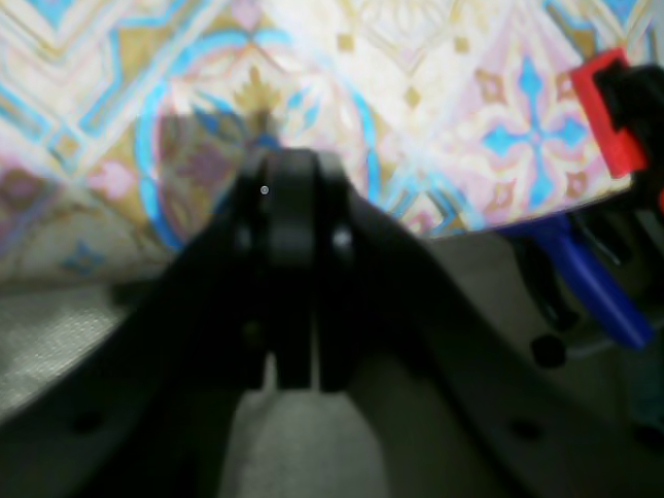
Can you tell me whether the spot at pixel (381,178) or the spot at pixel (199,161) is closer to the camera?

The spot at pixel (199,161), it seems.

Along the camera's depth axis, how much farther is the spot at pixel (409,5) than the spot at pixel (89,30)? A rough figure will do.

The spot at pixel (409,5) is 5 centimetres farther back.

Could you tell me how far apart the spot at pixel (89,30) and the spot at pixel (381,178) really are? A rough figure will do.

The distance is about 11 centimetres.

